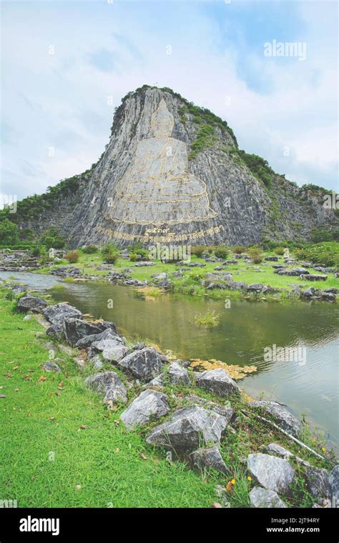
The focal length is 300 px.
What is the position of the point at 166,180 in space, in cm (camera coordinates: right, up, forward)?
(-56, 1598, 5212)

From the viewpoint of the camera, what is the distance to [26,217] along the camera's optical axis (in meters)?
62.9

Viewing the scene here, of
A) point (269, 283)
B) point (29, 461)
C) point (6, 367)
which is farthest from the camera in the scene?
point (269, 283)

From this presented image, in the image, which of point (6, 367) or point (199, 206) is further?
point (199, 206)

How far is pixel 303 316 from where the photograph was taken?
15.5 m

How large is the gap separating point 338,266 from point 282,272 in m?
5.89

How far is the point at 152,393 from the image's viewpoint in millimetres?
5605

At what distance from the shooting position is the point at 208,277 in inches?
954

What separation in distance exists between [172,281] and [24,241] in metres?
44.6

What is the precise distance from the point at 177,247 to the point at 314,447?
41200mm

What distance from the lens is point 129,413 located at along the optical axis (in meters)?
5.29

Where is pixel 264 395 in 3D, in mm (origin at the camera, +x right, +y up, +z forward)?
(2333, -3055, 7324)

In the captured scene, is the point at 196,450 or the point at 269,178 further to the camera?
the point at 269,178

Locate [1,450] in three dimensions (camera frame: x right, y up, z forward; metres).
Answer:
(-2.38, -2.55, 4.23)

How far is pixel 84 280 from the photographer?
2784 centimetres

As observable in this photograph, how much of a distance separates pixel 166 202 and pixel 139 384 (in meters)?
45.6

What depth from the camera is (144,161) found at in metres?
55.2

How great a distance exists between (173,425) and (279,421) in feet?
7.14

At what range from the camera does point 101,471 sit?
402cm

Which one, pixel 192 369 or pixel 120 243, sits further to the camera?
pixel 120 243

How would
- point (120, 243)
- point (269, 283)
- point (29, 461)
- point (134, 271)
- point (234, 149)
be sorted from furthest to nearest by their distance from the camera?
1. point (234, 149)
2. point (120, 243)
3. point (134, 271)
4. point (269, 283)
5. point (29, 461)

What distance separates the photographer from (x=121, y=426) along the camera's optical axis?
5.05 m

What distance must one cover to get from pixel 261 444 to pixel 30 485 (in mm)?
3505
